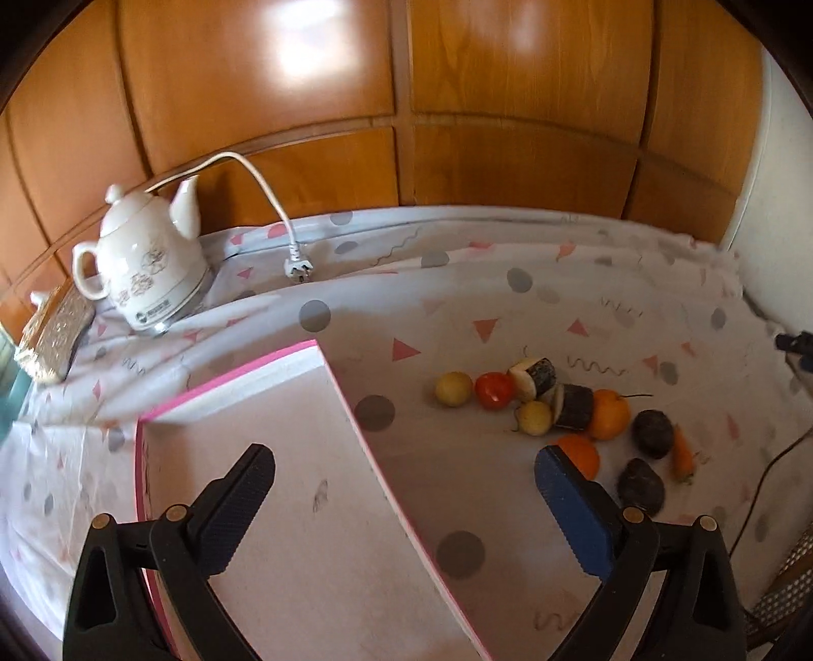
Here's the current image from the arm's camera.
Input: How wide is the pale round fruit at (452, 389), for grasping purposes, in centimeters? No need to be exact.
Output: 3
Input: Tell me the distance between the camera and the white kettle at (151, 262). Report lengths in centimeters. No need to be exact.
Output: 26
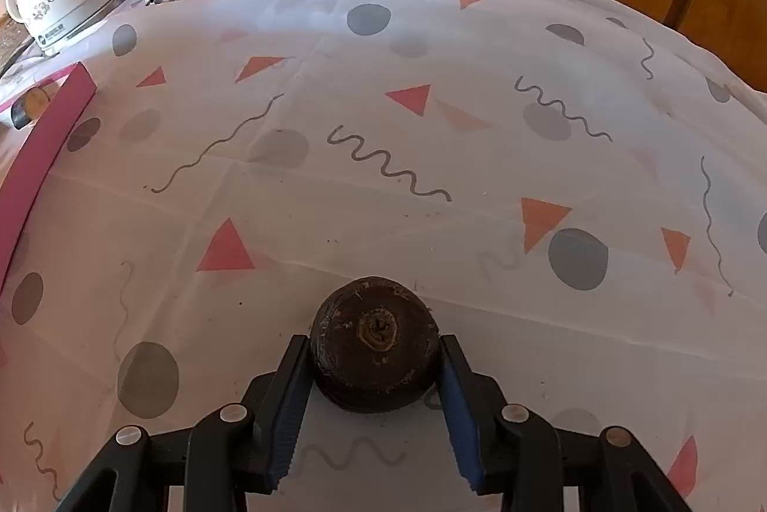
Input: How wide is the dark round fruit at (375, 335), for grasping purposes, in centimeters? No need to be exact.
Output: 4
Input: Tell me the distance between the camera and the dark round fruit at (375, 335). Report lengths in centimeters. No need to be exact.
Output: 11
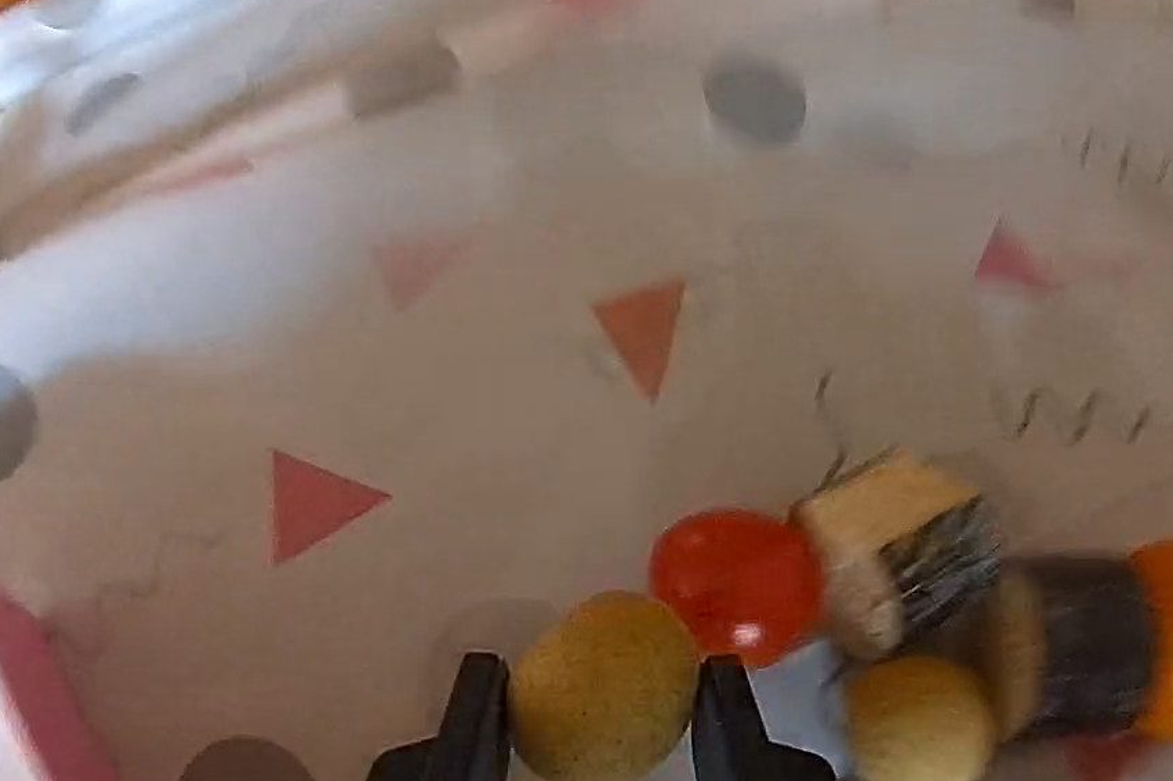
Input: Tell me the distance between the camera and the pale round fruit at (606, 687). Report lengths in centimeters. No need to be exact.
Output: 11
